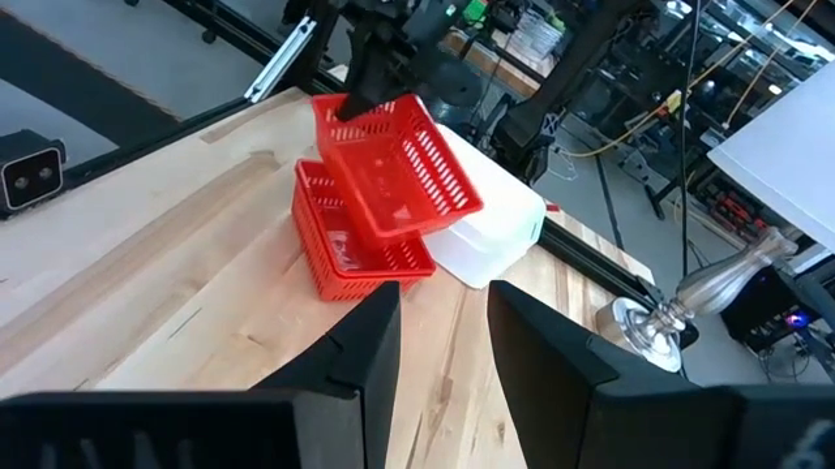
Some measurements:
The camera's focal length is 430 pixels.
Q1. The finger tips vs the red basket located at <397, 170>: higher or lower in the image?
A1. Lower

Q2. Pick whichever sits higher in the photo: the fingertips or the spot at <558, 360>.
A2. The fingertips

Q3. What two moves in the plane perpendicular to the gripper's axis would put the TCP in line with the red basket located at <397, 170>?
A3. Left by 2.9 cm; down by 3.9 cm

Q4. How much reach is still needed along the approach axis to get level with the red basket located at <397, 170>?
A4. About 34.6 cm

